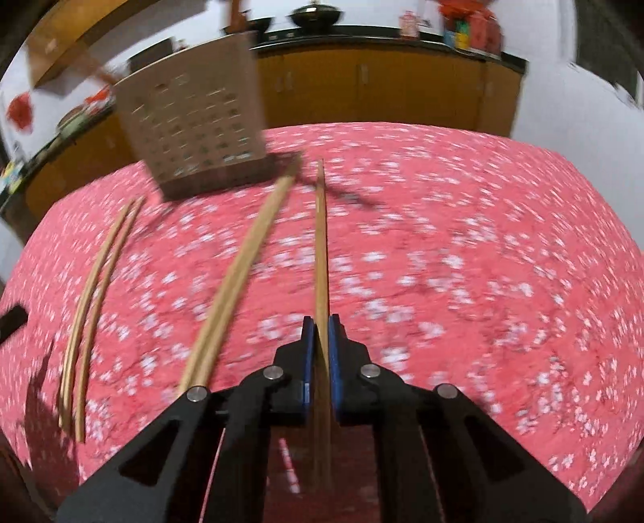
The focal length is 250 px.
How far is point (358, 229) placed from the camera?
0.176 m

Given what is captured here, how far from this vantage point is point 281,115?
1.157 m

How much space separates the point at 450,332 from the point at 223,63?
0.779 feet

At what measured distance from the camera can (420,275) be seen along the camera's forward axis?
147 millimetres

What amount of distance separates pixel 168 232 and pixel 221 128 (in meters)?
0.103

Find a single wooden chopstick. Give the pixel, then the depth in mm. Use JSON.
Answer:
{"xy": [322, 250], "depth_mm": 163}

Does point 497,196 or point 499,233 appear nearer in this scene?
point 499,233

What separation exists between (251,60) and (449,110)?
1.490m

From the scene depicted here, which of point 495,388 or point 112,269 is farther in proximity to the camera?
point 112,269

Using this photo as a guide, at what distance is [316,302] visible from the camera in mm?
137

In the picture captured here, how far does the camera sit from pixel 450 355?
113 millimetres

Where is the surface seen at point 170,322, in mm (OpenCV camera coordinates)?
(-98, 39, 136)

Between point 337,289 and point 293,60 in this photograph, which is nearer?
point 337,289

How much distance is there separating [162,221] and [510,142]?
1.702ft

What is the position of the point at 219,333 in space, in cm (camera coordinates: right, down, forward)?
(-5.8, 4.1, 12.9)

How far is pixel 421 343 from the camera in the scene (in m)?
0.120

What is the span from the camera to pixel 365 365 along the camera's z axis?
0.082m

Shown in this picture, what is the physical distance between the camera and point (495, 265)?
147 millimetres
